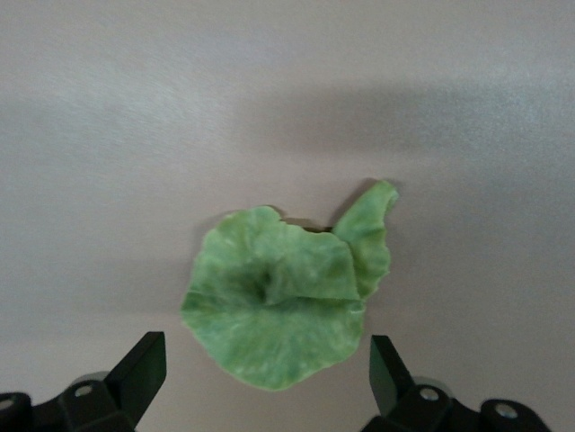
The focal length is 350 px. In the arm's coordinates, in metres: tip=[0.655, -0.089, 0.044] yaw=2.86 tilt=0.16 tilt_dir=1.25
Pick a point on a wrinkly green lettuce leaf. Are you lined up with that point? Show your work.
Wrinkly green lettuce leaf: at (274, 305)
Going straight down, the gripper lands at: (273, 306)
Offset right in the picture ≈ 0.001 m
Offset up in the picture ≈ 0.000 m
Picture right, in the arm's axes = (cos(yaw), sin(yaw)) = (cos(2.86), sin(2.86)) = (-0.961, 0.278)
Picture up, in the arm's axes = (-sin(yaw), cos(yaw)) = (-0.278, -0.961)
Move = offset right × picture right + offset up × picture up = 0.001 × (-0.961, 0.278) + 0.000 × (-0.278, -0.961) = (-0.001, 0.000) m
Target = tip + move = (0.655, -0.089) + (-0.001, 0.000) = (0.654, -0.089) m
Distance to move = √((-0.001)² + 0.000²) = 0.001 m
Lined up (within 0.02 m)? 0.001 < 0.02, so yes
